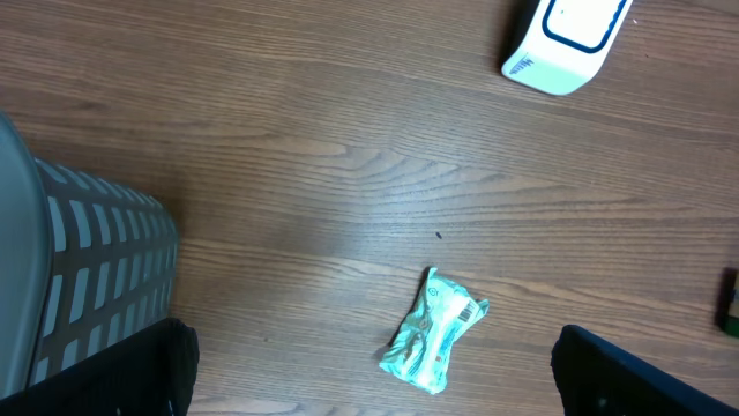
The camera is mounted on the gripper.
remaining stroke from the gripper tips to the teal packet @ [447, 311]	0.238 m
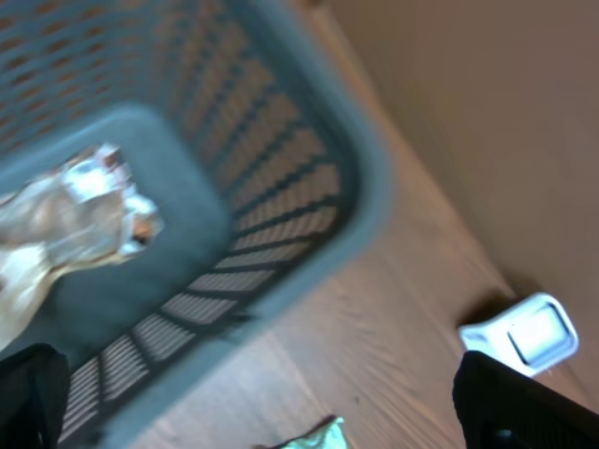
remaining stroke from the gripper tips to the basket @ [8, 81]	0.272 m
